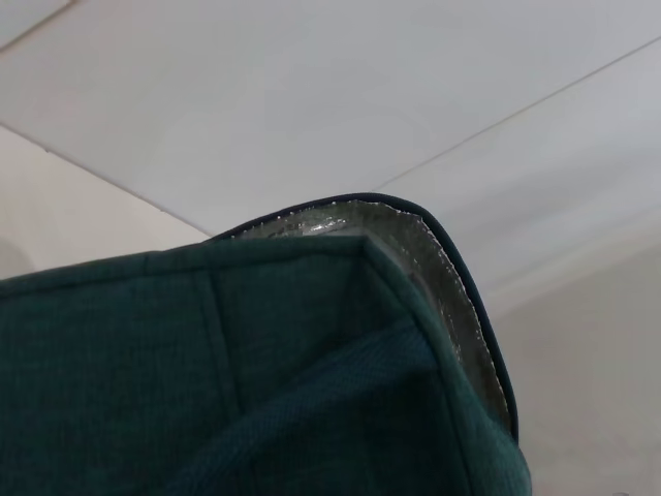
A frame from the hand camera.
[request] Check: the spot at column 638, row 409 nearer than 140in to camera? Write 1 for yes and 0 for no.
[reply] 1
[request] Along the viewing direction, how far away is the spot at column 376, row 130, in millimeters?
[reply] 551mm
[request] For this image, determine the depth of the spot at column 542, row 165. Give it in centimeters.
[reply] 77.3cm
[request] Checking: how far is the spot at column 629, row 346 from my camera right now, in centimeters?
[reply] 153.9cm
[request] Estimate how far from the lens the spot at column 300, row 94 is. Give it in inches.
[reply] 18.3in
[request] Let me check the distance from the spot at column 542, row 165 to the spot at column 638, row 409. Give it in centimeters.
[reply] 102.7cm
